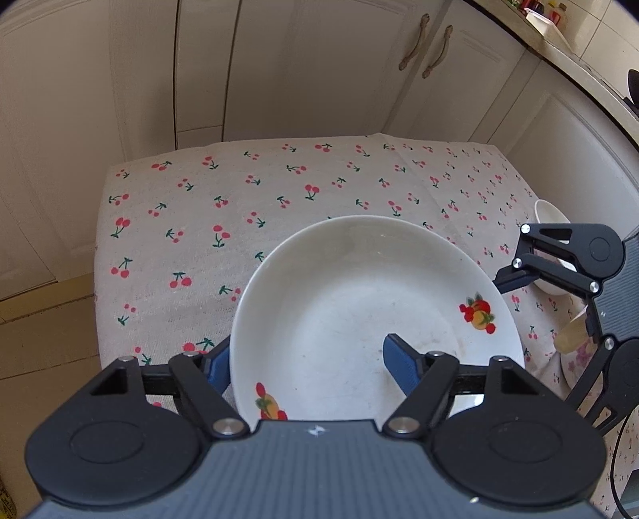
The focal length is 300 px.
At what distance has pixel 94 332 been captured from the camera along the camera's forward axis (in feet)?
1.966

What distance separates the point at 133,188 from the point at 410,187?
250mm

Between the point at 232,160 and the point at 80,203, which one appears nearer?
the point at 232,160

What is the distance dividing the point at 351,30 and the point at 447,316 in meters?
0.481

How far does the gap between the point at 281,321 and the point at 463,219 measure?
0.225 m

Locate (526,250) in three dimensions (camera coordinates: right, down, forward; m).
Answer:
(0.152, -0.013, 0.177)

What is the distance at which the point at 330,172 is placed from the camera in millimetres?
257

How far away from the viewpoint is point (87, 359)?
56.1 cm

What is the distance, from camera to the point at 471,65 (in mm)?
526

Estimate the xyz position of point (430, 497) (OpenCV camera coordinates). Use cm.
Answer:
(1.9, 3.8, 3.6)

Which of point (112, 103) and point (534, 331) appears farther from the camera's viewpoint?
point (112, 103)

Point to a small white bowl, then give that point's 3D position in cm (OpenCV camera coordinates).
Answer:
(549, 212), at (27.2, -6.5, 26.5)

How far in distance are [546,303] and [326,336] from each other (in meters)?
0.261

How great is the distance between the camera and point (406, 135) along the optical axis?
68.7 centimetres

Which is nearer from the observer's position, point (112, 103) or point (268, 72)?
point (112, 103)

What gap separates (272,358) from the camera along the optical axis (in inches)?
5.51

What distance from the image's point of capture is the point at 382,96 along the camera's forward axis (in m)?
0.546

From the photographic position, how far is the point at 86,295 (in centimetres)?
62.2
